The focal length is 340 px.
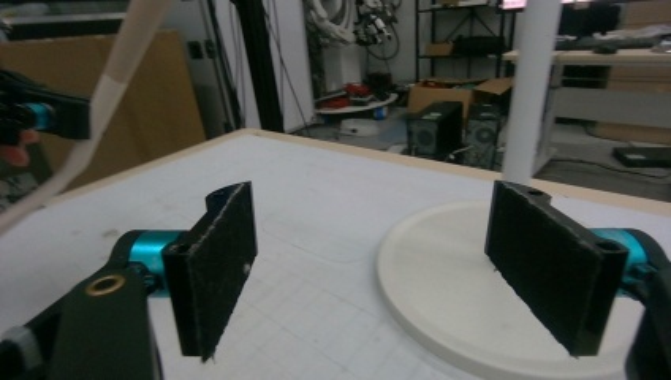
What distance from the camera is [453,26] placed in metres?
2.949

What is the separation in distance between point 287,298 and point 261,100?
1338mm

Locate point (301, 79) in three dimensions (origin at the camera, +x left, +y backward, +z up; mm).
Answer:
(251, -2568, 828)

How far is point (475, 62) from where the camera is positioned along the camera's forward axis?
2897 millimetres

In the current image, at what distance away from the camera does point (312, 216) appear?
40.2cm

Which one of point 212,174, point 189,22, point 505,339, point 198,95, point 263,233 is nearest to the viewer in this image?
point 505,339

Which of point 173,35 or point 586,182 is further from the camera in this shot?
point 173,35

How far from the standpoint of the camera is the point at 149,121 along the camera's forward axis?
5.968ft

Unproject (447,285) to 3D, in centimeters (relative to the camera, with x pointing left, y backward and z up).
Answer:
(-8.6, -26.4, -7.3)

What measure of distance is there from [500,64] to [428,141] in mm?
1547

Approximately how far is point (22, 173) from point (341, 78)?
7.786ft

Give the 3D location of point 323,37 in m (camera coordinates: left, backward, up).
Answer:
(0.094, -2.828, 1.267)

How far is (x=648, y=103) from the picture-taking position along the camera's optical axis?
1433mm

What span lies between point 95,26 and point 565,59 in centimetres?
215.3

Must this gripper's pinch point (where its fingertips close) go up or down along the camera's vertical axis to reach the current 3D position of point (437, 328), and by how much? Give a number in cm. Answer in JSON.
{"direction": "down", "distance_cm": 8.5}

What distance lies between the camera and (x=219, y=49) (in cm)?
133.9

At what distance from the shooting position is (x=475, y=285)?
26.1 cm

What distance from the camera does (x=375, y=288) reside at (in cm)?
28.6

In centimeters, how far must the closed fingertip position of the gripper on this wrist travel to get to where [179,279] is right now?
6.2

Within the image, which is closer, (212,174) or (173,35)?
(212,174)

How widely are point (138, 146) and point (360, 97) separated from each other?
1794mm

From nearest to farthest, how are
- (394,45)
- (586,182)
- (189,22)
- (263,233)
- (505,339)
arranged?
1. (505,339)
2. (263,233)
3. (586,182)
4. (189,22)
5. (394,45)

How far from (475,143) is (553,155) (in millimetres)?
588

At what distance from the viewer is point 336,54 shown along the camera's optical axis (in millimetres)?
2989

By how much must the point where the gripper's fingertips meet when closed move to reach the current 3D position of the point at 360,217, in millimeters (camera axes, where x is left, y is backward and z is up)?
(-19, -276, -22)

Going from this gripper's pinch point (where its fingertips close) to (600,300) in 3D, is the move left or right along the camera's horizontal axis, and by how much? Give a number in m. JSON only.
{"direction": "right", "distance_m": 0.040}

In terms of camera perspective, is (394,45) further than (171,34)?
Yes
